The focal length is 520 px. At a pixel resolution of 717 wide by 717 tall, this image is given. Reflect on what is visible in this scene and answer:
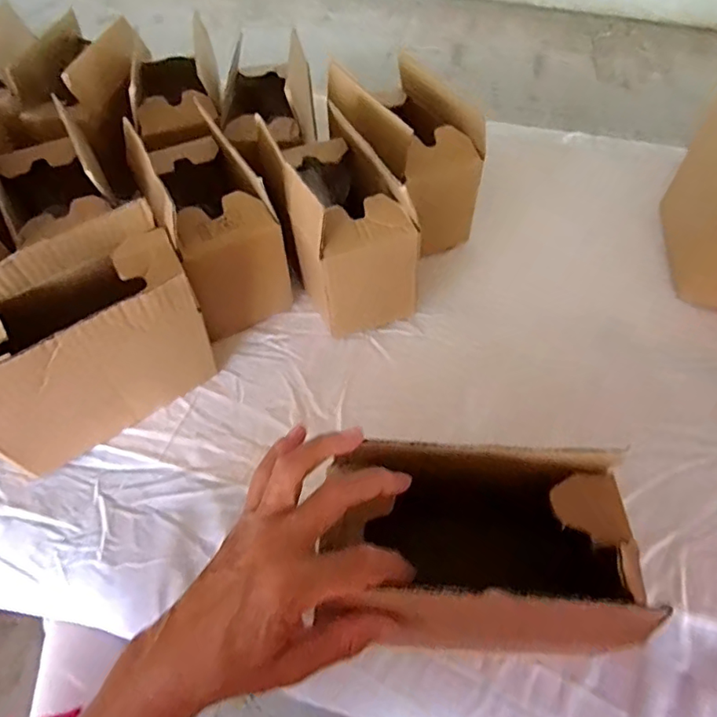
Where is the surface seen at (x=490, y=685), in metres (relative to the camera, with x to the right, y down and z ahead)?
(0.093, 0.229, 0.379)

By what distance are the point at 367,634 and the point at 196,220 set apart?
36.8 cm

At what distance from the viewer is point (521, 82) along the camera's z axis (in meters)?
2.454

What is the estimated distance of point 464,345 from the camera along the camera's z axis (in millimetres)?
565

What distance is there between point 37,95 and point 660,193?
81.0 centimetres

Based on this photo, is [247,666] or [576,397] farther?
[576,397]

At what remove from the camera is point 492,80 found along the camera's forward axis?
7.959 feet

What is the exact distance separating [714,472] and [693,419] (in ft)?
0.164

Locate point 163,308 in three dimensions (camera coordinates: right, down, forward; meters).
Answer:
(-0.149, -0.039, 0.401)

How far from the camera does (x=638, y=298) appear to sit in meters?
0.596

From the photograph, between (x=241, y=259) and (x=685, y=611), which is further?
(x=241, y=259)

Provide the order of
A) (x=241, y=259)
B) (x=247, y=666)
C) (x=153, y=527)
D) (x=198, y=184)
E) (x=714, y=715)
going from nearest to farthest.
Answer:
1. (x=247, y=666)
2. (x=714, y=715)
3. (x=153, y=527)
4. (x=241, y=259)
5. (x=198, y=184)

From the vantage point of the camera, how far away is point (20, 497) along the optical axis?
469 millimetres

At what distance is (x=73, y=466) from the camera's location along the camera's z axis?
0.481 metres

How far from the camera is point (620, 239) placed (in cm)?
64.5

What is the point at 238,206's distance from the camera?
1.626ft

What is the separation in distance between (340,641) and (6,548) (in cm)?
33.0

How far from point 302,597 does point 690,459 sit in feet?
1.290

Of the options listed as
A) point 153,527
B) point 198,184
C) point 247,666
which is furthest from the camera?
point 198,184

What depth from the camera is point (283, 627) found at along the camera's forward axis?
0.250 metres

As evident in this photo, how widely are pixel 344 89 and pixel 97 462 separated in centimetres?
45.1

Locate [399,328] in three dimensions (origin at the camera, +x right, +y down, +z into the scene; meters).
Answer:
(0.044, -0.033, 0.563)

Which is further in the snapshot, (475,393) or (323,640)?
(475,393)
